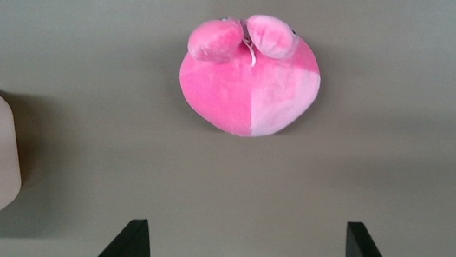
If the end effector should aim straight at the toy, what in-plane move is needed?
1.2 cm to the left, 7.1 cm up
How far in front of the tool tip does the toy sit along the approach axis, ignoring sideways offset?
21.6 cm
